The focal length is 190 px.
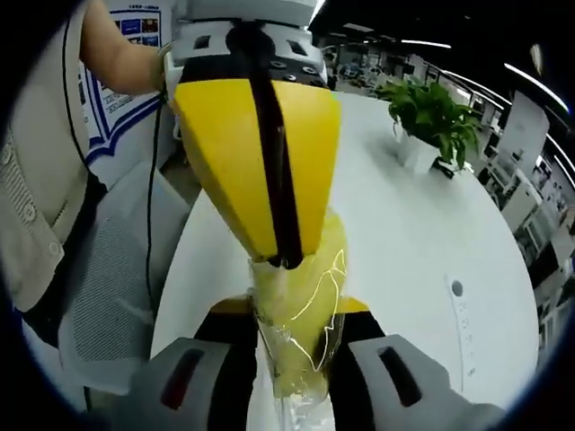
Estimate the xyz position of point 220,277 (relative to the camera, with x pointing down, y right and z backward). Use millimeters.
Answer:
(114, -119, -303)

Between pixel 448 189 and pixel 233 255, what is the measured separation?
2.394 ft

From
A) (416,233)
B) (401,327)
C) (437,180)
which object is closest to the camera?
(401,327)

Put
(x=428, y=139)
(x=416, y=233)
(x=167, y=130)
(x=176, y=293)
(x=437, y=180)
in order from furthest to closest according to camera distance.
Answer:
(x=167, y=130), (x=437, y=180), (x=428, y=139), (x=416, y=233), (x=176, y=293)

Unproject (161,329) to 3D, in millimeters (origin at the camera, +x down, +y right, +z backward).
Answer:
(197, -216, -222)

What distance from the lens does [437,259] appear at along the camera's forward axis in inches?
12.85

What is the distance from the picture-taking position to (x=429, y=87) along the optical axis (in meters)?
0.35

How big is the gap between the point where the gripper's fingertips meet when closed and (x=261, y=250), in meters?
0.10

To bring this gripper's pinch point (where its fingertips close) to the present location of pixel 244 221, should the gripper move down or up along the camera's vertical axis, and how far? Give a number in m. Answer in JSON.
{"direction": "up", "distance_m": 0.054}

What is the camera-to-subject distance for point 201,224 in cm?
37.9

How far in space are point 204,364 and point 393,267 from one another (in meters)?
0.37

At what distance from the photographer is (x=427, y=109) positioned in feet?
1.23

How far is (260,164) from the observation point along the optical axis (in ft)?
0.13

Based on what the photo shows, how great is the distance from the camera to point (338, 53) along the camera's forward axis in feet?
13.16

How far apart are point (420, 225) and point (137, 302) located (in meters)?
0.64

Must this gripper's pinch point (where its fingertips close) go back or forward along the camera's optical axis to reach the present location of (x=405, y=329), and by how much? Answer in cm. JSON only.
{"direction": "forward", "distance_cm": 10.7}

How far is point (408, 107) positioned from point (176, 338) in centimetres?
80.1

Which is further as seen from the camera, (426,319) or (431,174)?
(431,174)

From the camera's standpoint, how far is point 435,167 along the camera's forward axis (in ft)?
2.00

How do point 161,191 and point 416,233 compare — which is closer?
point 161,191

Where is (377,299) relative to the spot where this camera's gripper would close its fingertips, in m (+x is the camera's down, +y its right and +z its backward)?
(0.096, 0.143, -0.152)

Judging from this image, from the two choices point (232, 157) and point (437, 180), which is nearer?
point (232, 157)

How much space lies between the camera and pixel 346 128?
2.509ft

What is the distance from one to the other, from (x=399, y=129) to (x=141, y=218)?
1.16m

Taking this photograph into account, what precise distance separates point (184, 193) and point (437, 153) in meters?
1.76

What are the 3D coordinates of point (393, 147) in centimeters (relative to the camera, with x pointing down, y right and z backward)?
(-27.2, 43.6, -67.7)

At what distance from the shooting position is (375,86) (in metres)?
4.28
